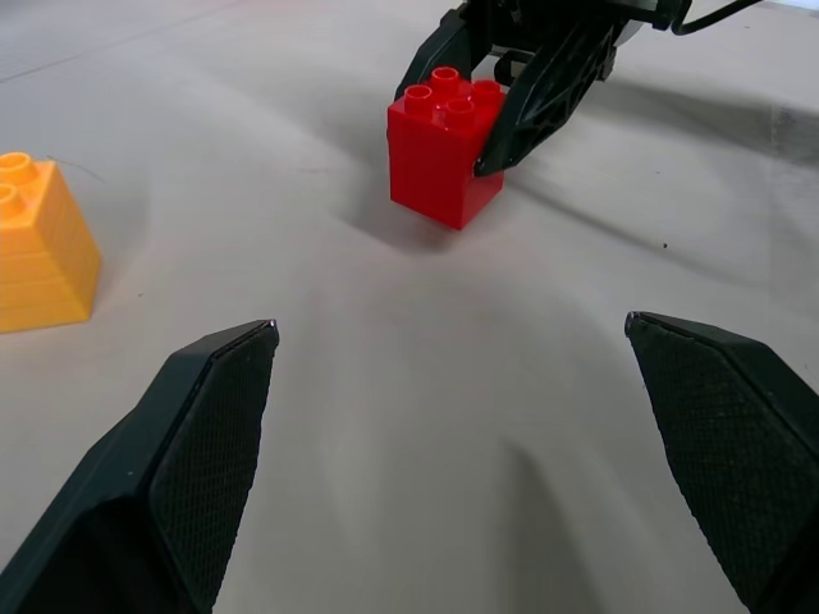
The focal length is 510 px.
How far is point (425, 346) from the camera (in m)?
0.155
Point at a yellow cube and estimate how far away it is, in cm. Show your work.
Position in the image: (49, 256)
Opposite edges: (50, 161), (50, 325)
Apparent span = 325 - 161 = 164 px
Real span ≈ 4.8 cm
Depth = focal length * real span / apparent span = 510 * 4.8 / 164 = 14.9 cm
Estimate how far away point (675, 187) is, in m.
0.222
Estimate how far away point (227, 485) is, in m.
0.074
